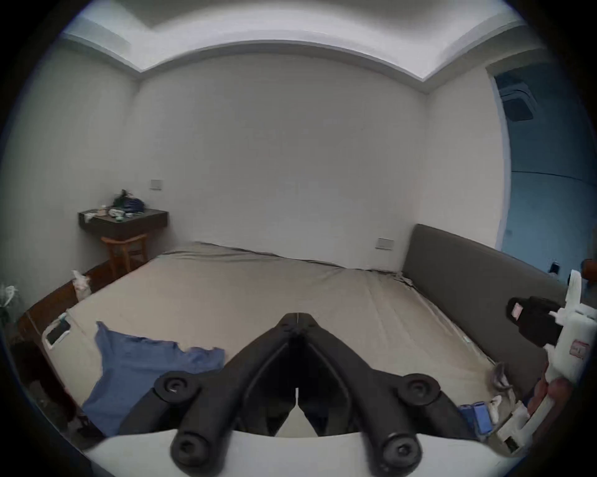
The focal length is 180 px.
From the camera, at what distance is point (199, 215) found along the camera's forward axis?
4.540 feet

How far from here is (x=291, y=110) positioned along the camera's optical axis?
116.4 cm

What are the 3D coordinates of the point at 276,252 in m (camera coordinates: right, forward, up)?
(-0.183, 1.467, -0.115)

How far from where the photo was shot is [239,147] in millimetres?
1243

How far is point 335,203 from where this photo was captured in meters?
1.360

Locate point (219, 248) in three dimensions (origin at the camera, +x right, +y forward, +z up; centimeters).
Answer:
(-66.3, 137.7, -8.0)

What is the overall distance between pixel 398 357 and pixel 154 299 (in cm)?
109.3

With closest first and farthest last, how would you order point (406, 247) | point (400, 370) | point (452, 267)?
point (400, 370), point (452, 267), point (406, 247)

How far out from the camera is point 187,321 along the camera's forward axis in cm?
56.5

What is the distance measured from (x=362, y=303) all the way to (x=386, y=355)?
399 mm

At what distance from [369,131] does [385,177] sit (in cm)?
41.3

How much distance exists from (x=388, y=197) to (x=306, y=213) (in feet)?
2.350

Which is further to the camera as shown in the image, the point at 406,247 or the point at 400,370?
the point at 406,247

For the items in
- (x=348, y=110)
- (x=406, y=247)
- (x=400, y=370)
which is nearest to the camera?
(x=400, y=370)

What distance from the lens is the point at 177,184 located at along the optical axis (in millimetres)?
1308

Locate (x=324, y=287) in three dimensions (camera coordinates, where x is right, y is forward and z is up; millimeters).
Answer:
(162, 1080, -302)

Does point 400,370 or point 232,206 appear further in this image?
point 232,206

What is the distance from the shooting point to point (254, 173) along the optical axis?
1.299m

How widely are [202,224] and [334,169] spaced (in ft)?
3.950

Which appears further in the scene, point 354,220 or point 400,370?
point 354,220

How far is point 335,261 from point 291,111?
1.309 m

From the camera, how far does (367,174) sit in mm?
1298

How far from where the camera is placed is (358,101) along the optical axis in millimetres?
1132
